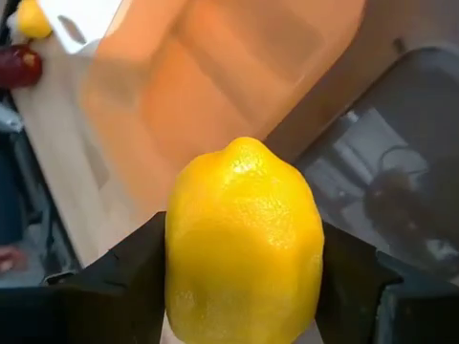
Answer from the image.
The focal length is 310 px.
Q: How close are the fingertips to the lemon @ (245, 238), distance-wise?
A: 3.4 cm
